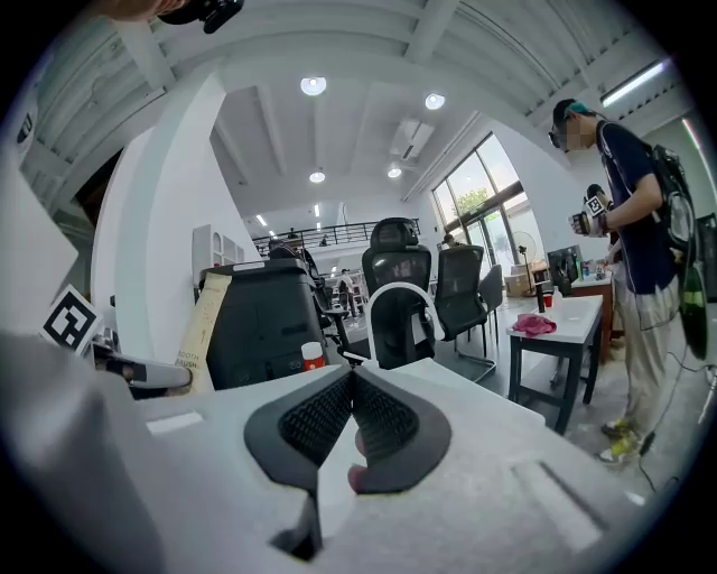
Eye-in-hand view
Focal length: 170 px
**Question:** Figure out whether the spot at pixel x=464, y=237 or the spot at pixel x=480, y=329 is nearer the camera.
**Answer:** the spot at pixel x=480, y=329

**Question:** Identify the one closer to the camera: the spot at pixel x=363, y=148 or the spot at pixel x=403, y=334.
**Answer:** the spot at pixel x=403, y=334

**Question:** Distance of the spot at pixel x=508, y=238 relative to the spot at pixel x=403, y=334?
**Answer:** 4.67 meters

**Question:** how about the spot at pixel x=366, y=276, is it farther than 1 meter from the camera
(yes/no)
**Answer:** no

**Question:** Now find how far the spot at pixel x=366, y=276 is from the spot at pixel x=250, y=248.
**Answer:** 3.14 meters

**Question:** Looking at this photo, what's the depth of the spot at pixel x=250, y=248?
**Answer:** 2.96 meters

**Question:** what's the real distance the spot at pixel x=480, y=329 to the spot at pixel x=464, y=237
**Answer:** 3.97 meters

